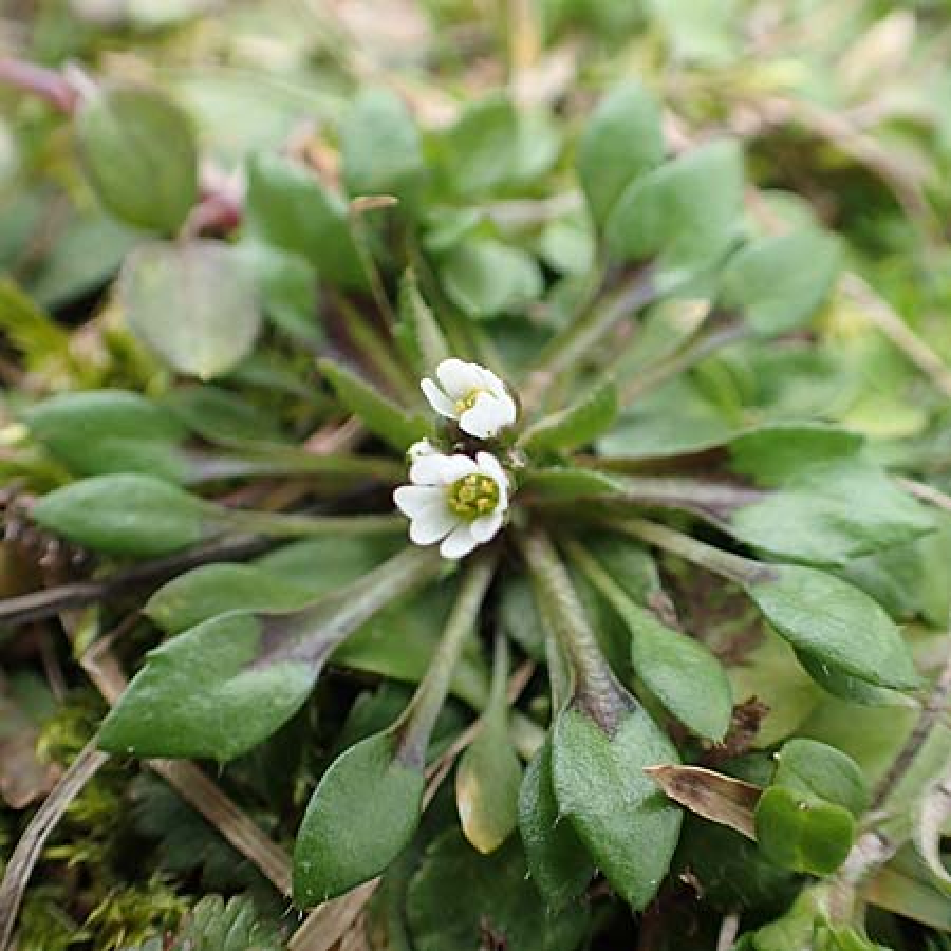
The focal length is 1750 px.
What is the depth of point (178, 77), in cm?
9.7
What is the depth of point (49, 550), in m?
0.073
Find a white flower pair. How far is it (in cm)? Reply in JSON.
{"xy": [459, 478], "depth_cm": 6.5}
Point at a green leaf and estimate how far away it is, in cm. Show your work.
Location: (383, 774)
Endpoints: (311, 901), (493, 563)
Size in the image = sqrt((493 - 311)^2 + (901 - 563)^2) = 384 px
True size: about 1.4 cm
Depth = focal length * true size / size in the image = 1750 * 1.4 / 384 = 6.4 cm
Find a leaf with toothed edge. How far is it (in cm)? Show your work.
Location: (244, 668)
Endpoints: (104, 749), (438, 563)
Size in the image = sqrt((438 - 104)^2 + (749 - 563)^2) = 382 px
True size: about 1.4 cm
Depth = focal length * true size / size in the image = 1750 * 1.4 / 382 = 6.4 cm
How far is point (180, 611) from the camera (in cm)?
6.8
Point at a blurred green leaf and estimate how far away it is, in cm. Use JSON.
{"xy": [123, 514], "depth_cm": 7.0}
